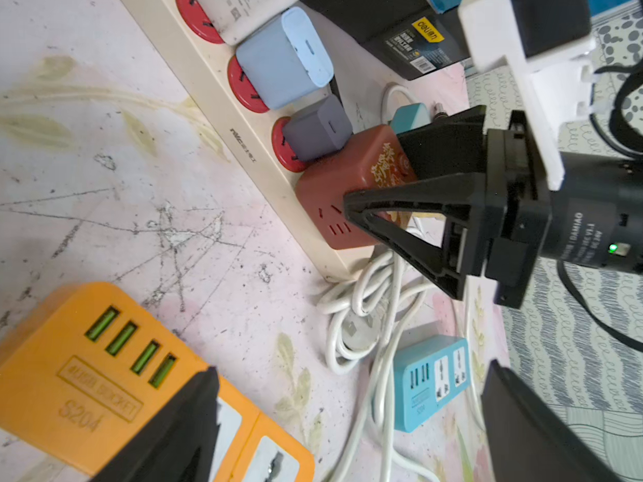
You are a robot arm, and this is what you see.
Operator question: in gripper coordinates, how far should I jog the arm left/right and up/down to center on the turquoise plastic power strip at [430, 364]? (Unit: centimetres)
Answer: Right: 7.4 cm / down: 19.7 cm.
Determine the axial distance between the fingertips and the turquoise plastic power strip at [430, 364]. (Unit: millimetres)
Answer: About 164 mm.
